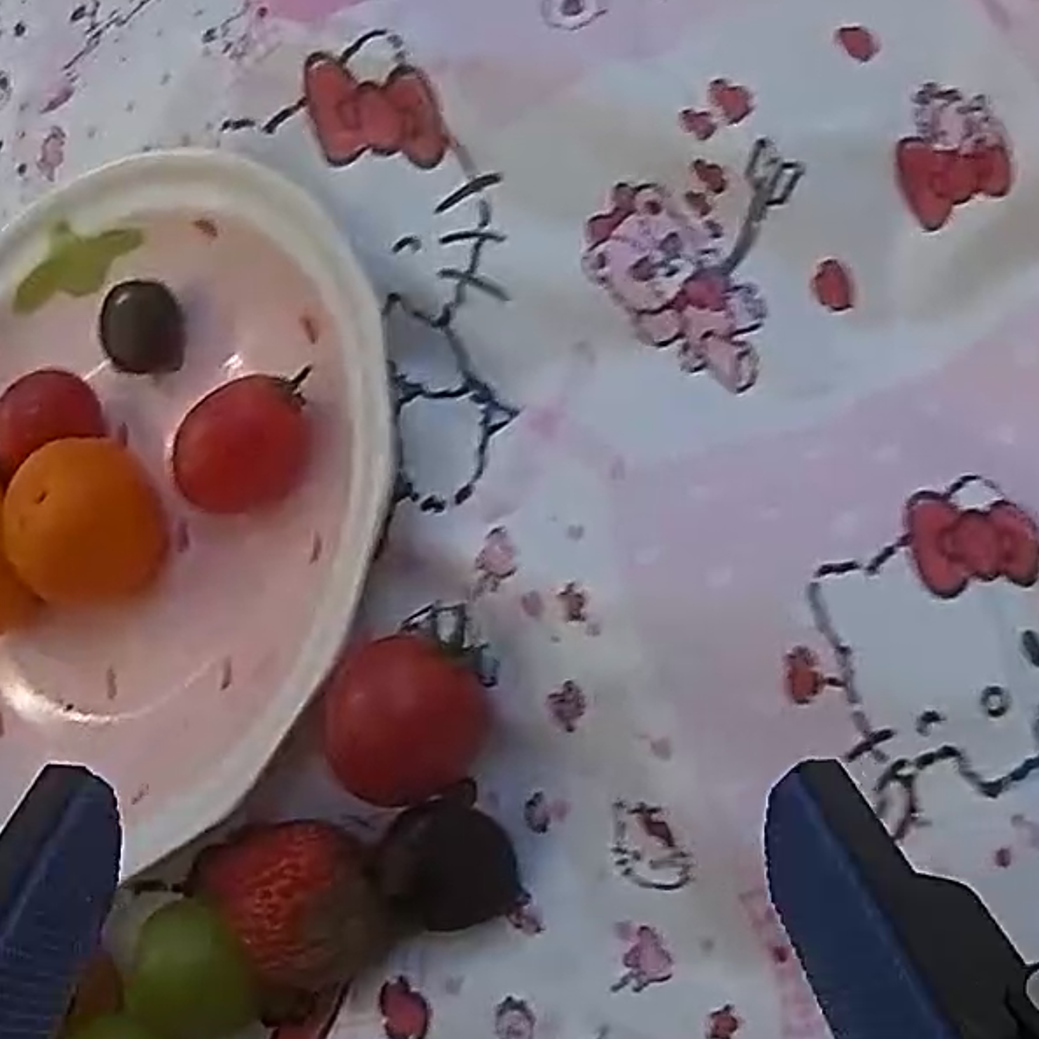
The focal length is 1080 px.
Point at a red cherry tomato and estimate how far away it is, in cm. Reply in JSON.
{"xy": [245, 436], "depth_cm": 24.7}
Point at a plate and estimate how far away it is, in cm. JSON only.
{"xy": [179, 690], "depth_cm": 25.9}
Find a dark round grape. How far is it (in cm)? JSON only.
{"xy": [139, 326], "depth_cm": 28.2}
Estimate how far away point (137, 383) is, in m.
0.297
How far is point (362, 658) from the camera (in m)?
0.207
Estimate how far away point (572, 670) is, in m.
0.196
